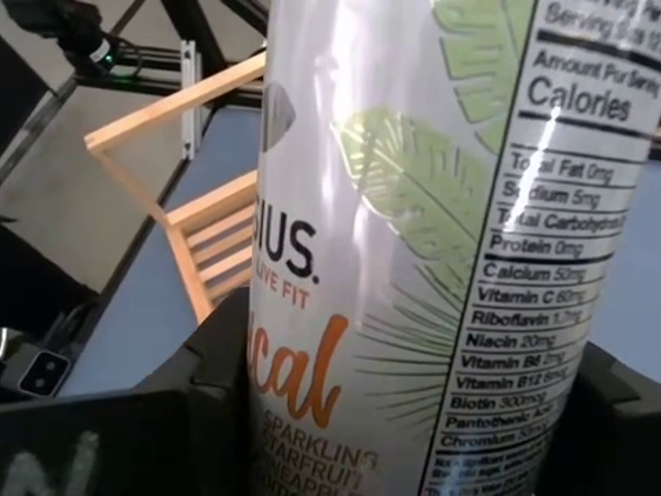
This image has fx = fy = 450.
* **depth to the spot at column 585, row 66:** 5.4 cm.
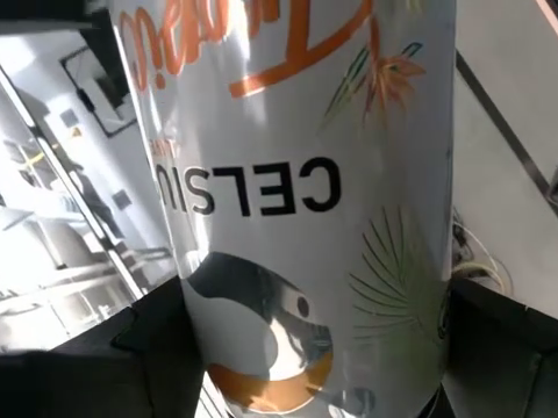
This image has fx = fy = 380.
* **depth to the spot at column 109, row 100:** 281.5 cm.
